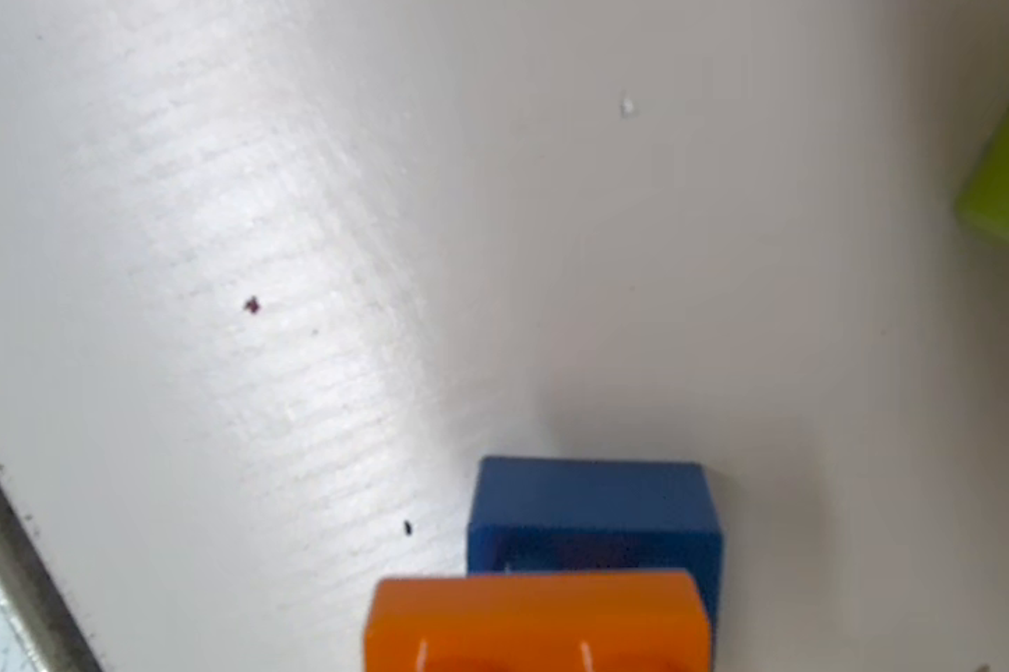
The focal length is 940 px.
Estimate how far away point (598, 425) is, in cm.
13.5
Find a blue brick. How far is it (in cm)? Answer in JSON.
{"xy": [557, 515], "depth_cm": 12.1}
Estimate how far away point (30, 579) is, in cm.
14.3
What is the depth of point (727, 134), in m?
0.124
